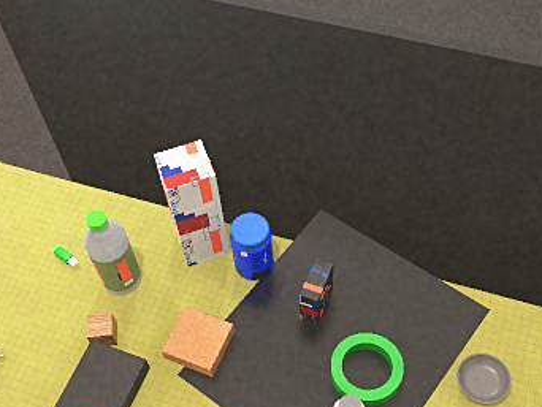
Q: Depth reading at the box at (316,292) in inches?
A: 45.0 inches
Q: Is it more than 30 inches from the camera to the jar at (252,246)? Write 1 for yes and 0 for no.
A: 1
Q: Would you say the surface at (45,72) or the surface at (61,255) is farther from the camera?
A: the surface at (45,72)
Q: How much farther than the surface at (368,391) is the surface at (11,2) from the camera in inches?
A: 13.2 inches
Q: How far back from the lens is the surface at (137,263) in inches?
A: 48.7 inches
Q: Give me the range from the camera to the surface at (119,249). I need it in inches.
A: 45.4 inches
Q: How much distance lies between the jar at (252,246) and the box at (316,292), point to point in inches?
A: 4.7 inches
